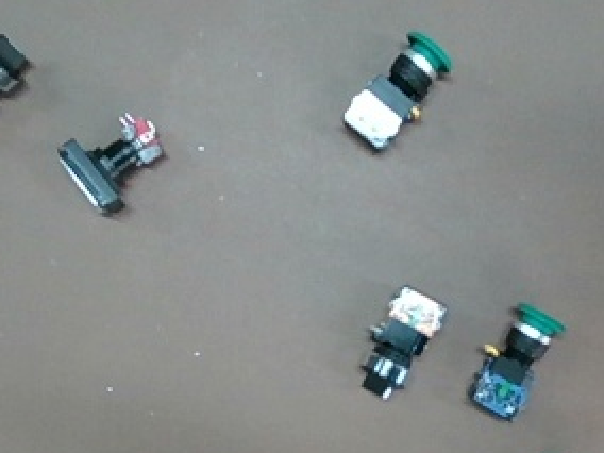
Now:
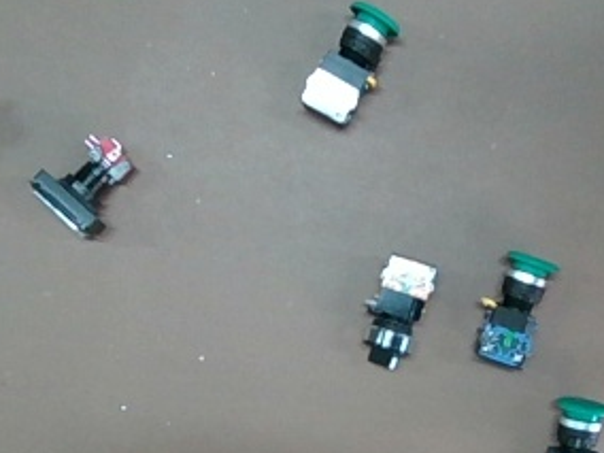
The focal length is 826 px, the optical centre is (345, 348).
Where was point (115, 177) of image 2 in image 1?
[144, 159]
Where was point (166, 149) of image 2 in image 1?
[199, 141]
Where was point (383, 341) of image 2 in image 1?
[381, 369]
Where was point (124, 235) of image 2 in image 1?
[142, 218]
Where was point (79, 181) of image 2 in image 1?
[107, 157]
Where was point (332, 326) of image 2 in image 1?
[333, 346]
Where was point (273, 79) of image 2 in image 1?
[318, 92]
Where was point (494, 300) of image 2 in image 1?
[496, 349]
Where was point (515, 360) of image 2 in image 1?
[507, 411]
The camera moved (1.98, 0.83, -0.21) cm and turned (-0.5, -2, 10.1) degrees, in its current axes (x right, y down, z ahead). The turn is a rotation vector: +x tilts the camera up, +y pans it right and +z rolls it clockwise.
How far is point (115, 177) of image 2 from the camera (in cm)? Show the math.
In image 1: (144, 159)
Lens distortion: small
With the camera's turn undone = (144, 159) rotated by (0.5, 2, -10.1) degrees = (143, 189)
Disparity in x = 143 - 115 = 28 px
Pixels from centre = 143 - 345 = -202 px
Depth = (focal length * move right - pixels from centre * move ahead) / disparity = (826 * 1.98 - (-202) * (-0.21)) / 28 = (1635.48 - 42.42) / 28 = 1593.06 / 28 = 56.9 cm
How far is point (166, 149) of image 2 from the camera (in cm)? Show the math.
In image 1: (199, 141)
Lens distortion: small
With the camera's turn undone = (199, 141) rotated by (0.5, 2, -10.1) degrees = (194, 161)
Disparity in x = 194 - 166 = 28 px
Pixels from centre = 194 - 345 = -151 px
Depth = (focal length * move right - pixels from centre * move ahead) / disparity = (826 * 1.98 - (-151) * (-0.21)) / 28 = (1635.48 - 31.71) / 28 = 1603.77 / 28 = 57.3 cm
